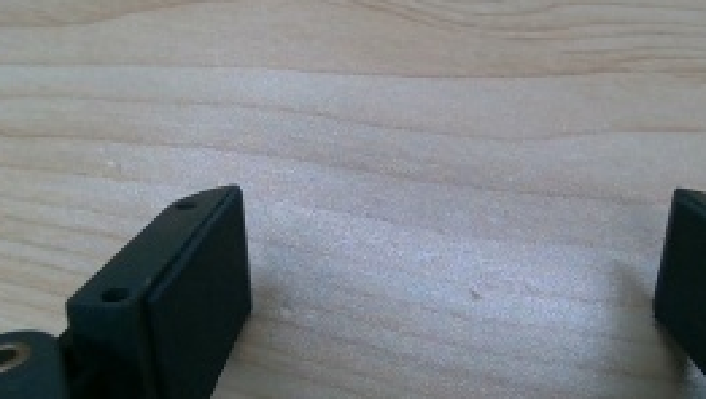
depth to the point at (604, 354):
95 millimeters
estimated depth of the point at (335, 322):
102 millimeters
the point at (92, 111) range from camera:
128 millimeters
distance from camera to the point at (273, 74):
129 millimeters
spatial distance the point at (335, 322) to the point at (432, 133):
43 millimeters
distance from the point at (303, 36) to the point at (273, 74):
12 millimeters
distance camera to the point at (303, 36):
134 millimeters
